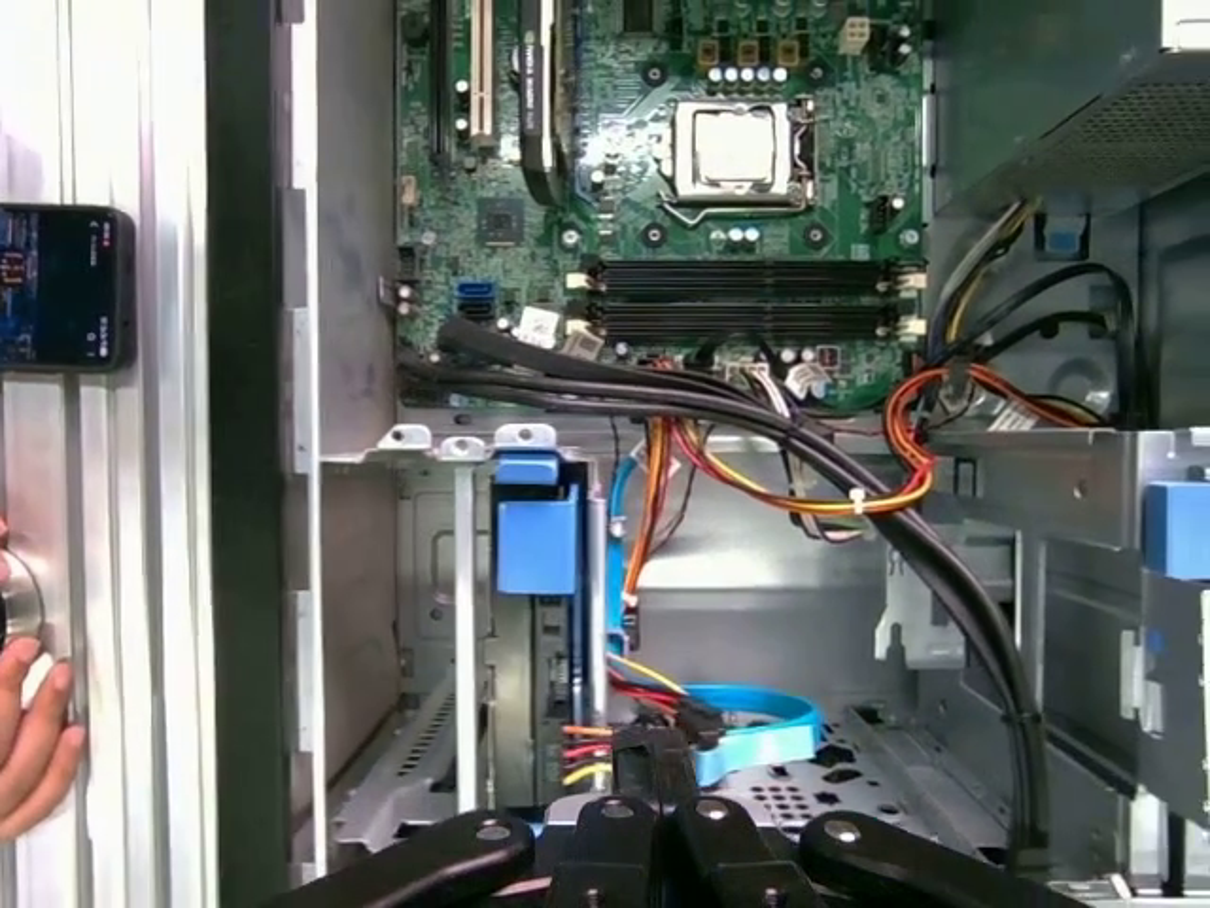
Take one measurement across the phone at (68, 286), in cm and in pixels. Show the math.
True span ≈ 7.8 cm
Edge pixels: (68, 207), (68, 371)
Span in pixels = 371 - 207 = 164 px
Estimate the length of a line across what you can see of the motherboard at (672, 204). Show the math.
True span ≈ 24.2 cm
Edge pixels: (399, 204), (923, 204)
Span in pixels = 923 - 399 = 524 px
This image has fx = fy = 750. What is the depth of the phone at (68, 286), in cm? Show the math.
Distance from the camera = focal length × true span / span in pixels = 750 × 7.8 / 164 = 35.7 cm
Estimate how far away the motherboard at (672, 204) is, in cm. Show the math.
Distance from the camera = focal length × true span / span in pixels = 750 × 24.2 / 524 = 34.6 cm
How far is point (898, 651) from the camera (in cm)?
30.9
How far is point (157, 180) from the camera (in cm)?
36.6
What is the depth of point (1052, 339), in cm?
35.5
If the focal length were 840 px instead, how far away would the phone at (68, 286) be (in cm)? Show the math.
Distance from the camera = focal length × true span / span in pixels = 840 × 7.8 / 164 = 40.0 cm
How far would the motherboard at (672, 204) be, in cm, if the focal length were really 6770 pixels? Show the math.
Distance from the camera = focal length × true span / span in pixels = 6770 × 24.2 / 524 = 312.7 cm
